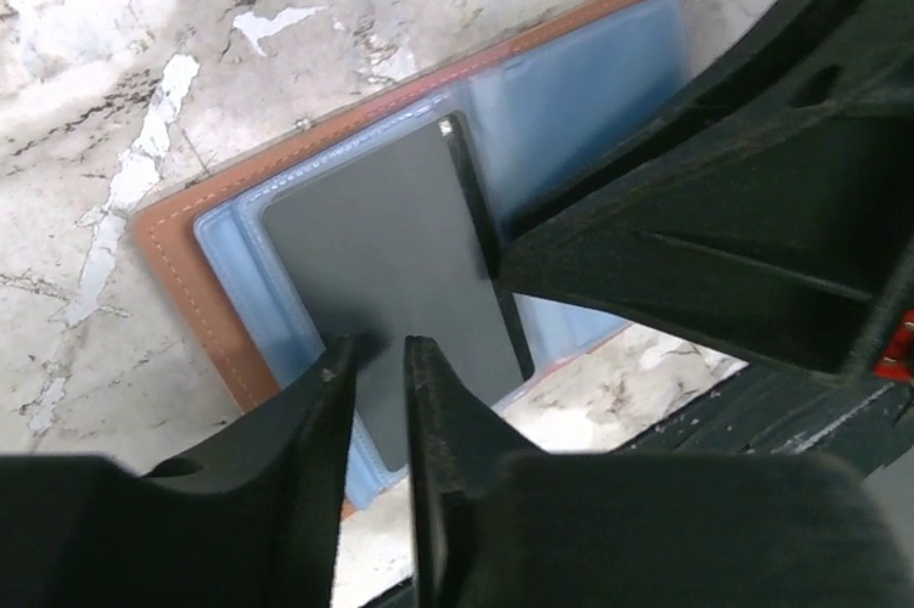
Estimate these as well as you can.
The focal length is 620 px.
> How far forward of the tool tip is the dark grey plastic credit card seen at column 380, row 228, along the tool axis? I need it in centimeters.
Roughly 2.6 centimeters
